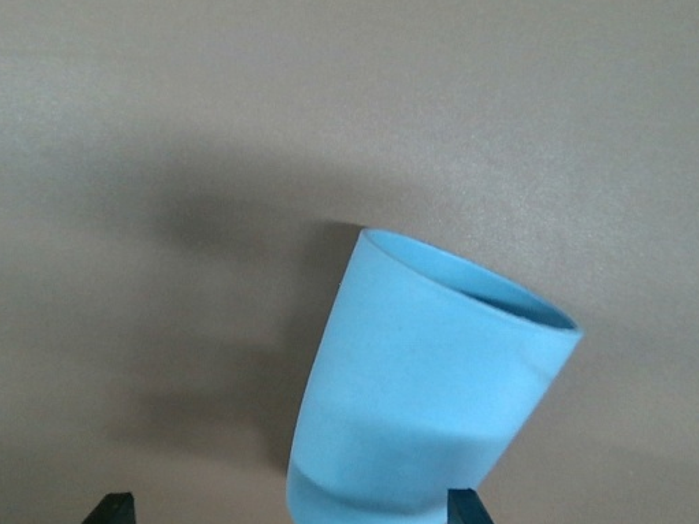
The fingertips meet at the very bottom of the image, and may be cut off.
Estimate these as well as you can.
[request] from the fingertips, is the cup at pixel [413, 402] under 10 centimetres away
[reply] Yep
